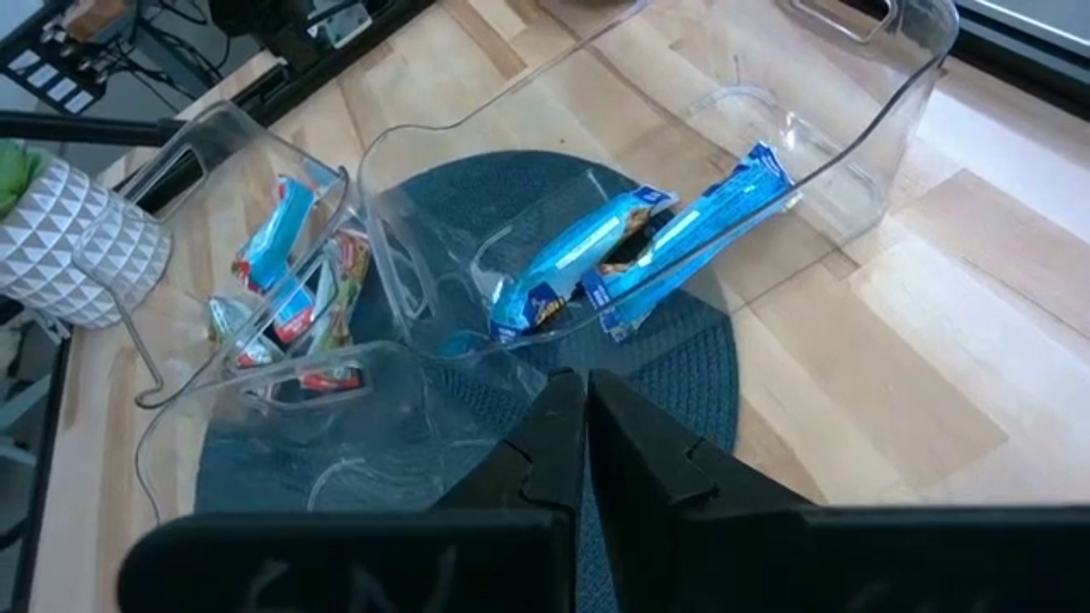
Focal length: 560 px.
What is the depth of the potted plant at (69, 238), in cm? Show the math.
Real size ≈ 12.8 cm
Edge pixels: (42, 310), (91, 181)
Apparent size = sqrt((91 - 42)^2 + (310 - 181)^2) = 138 px
Depth = focal length * real size / apparent size = 560 * 12.8 / 138 = 51.9 cm
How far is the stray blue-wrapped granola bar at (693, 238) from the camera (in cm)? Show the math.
Real size ≈ 12.8 cm
Edge pixels: (600, 309), (784, 171)
Apparent size = sqrt((784 - 600)^2 + (309 - 171)^2) = 230 px
Depth = focal length * real size / apparent size = 560 * 12.8 / 230 = 31.2 cm
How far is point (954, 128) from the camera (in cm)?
29.5
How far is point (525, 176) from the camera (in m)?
0.409
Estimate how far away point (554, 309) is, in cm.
32.9
